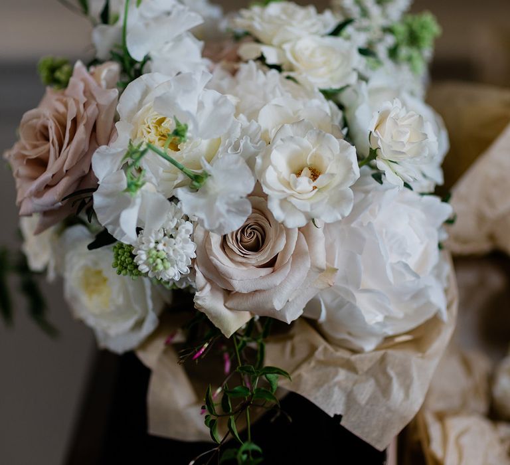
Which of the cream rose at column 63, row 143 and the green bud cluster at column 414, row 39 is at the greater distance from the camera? green bud cluster
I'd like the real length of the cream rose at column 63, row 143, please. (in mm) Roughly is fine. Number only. 105
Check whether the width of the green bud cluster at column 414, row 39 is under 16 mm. No
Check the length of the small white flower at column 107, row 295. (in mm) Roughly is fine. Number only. 90
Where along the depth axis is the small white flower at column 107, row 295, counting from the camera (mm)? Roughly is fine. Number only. 556
